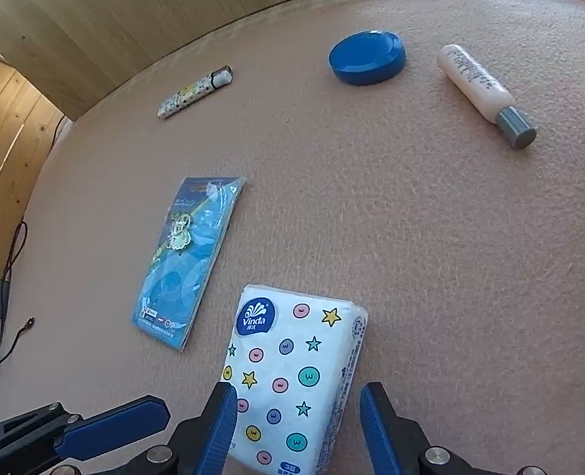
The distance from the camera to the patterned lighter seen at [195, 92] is 278 millimetres.
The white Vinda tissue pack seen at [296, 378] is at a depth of 116 millimetres.
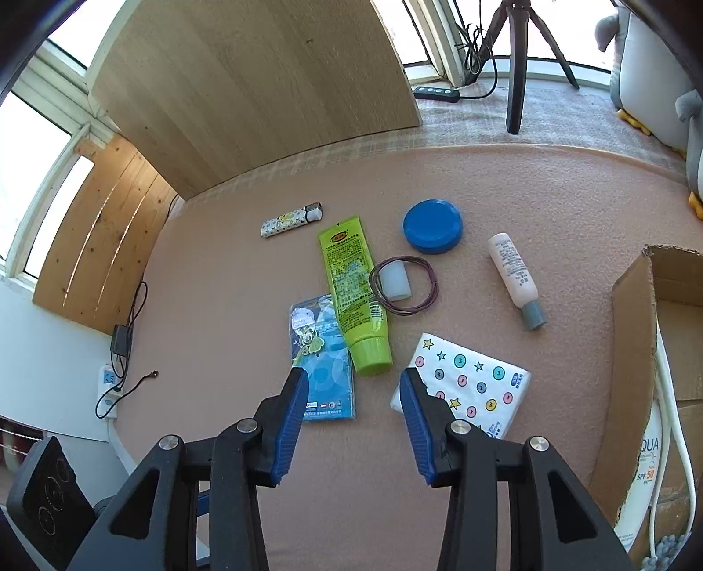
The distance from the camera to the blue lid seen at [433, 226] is 206 millimetres.
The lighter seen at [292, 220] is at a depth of 289 millimetres.
